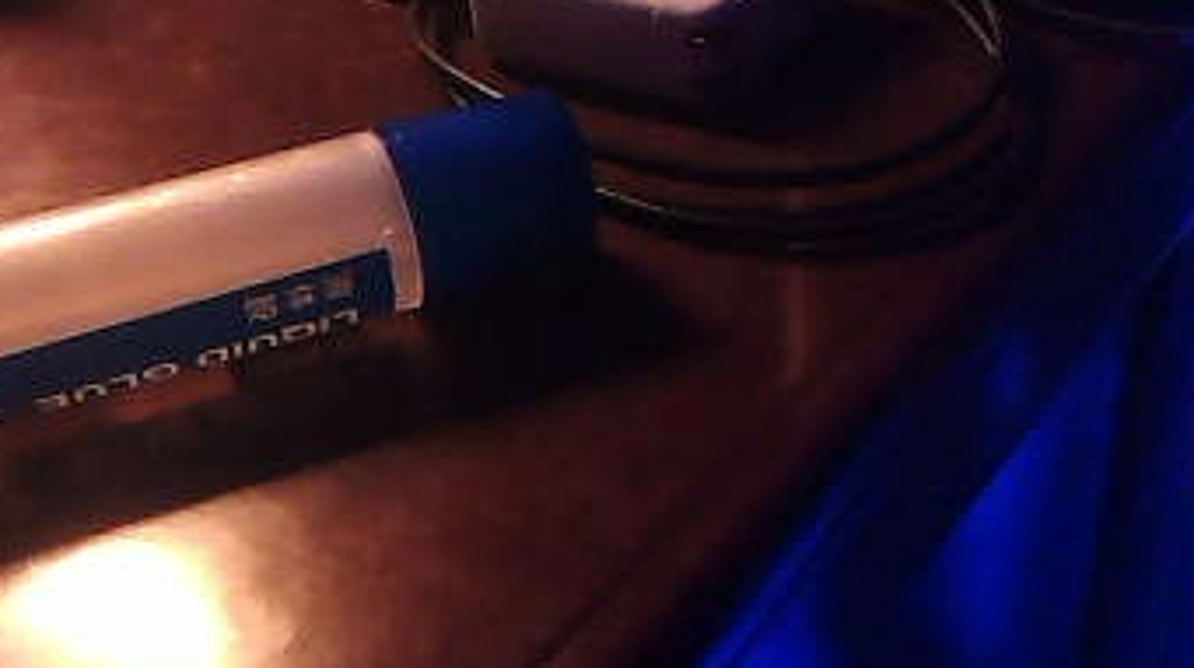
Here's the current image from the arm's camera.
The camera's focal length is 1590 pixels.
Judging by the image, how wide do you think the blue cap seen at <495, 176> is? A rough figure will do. ~4 cm
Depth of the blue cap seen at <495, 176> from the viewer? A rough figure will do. ~32 cm
